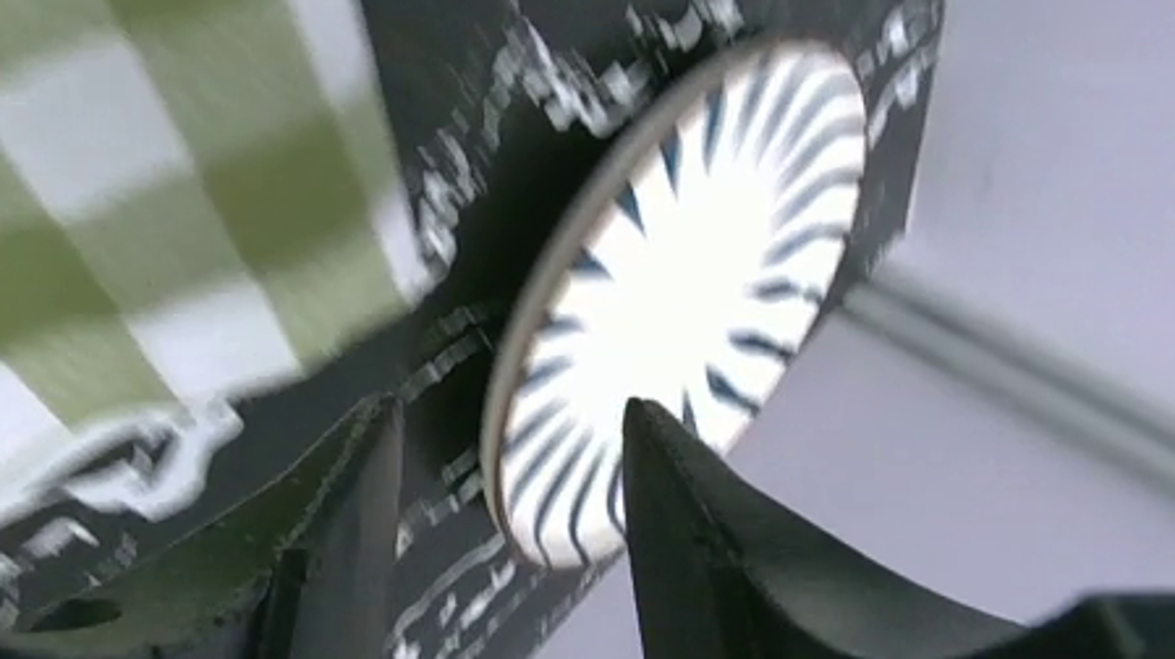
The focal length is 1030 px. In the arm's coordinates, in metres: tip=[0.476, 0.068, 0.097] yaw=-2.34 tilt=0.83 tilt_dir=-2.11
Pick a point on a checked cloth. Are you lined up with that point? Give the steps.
Checked cloth: pixel (32, 160)
Going straight down, the gripper lands at: (261, 247)
Error right in the image ~ -0.027 m
Error up in the image ~ 0.023 m
Image right, in the arm's axes = (cos(yaw), sin(yaw)) = (cos(-2.34), sin(-2.34)) = (-0.696, -0.718)
Image up, in the arm's axes = (-sin(yaw), cos(yaw)) = (0.718, -0.696)
Move = error right * image right + error up * image up = -0.027 * (-0.696, -0.718) + 0.023 * (0.718, -0.696) = (0.035, 0.003) m
Target = tip + move = (0.476, 0.068) + (0.035, 0.003) = (0.511, 0.071) m
Distance to move = sqrt(0.035**2 + 0.003**2) = 0.035 m
Lined up (within 0.02 m)? 0.035 >= 0.02, so no
